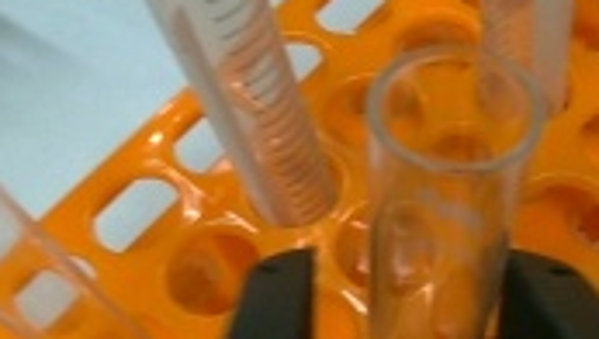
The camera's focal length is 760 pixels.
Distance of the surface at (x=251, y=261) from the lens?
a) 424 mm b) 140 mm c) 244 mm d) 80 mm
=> b)
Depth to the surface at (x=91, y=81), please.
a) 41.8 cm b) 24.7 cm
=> b)
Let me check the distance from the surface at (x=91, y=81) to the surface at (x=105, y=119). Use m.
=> 0.019 m
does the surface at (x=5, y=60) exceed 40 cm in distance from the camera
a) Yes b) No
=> b)
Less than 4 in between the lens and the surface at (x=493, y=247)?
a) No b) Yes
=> b)
